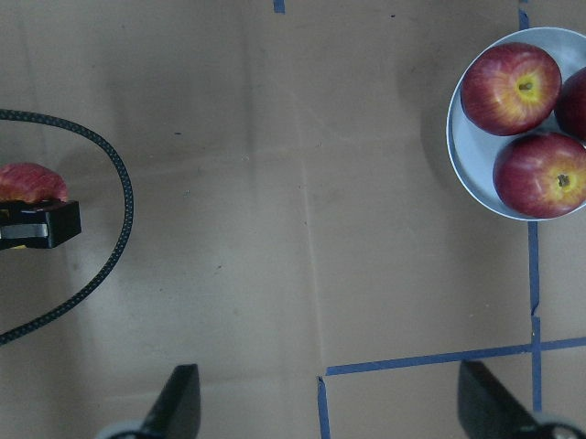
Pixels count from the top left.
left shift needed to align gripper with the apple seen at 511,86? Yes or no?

no

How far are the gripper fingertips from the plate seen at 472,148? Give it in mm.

332 millimeters

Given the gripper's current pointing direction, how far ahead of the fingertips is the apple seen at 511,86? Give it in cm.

20.8 centimeters

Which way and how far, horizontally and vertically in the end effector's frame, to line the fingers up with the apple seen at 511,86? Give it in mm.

right: 165 millimeters, then up: 148 millimeters

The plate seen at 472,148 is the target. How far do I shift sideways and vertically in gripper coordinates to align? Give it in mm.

right: 161 millimeters, then up: 102 millimeters

